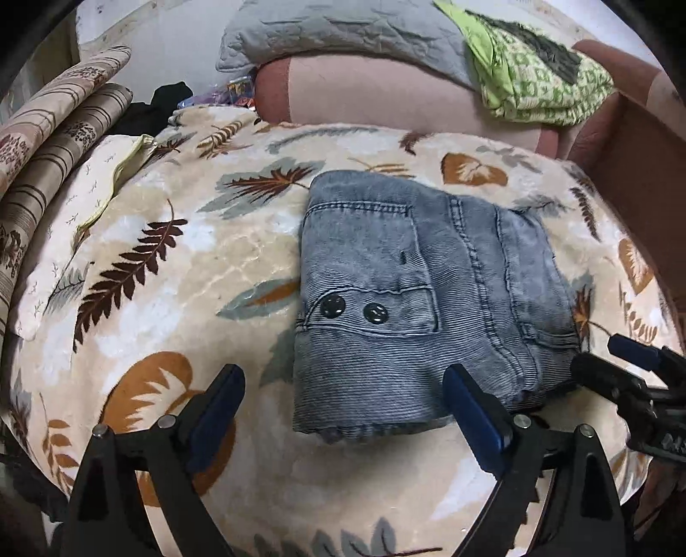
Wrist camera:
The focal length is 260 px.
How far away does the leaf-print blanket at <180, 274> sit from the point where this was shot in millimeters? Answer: 213
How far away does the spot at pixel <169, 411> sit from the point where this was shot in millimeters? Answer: 140
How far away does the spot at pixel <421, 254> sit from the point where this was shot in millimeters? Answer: 178
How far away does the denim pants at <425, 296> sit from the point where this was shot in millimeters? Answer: 154
